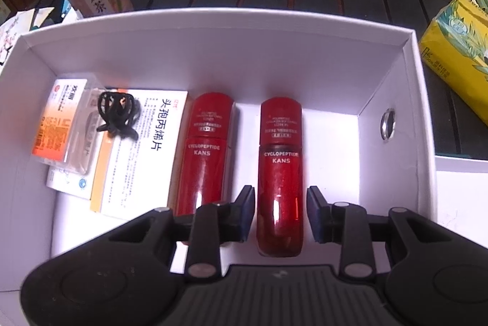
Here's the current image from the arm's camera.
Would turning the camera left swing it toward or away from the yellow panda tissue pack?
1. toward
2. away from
2. away from
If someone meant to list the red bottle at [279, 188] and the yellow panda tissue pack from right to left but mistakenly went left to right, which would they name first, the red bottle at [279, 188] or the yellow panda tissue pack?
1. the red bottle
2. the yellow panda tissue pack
1. the red bottle
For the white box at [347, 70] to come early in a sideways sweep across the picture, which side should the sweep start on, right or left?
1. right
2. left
1. right
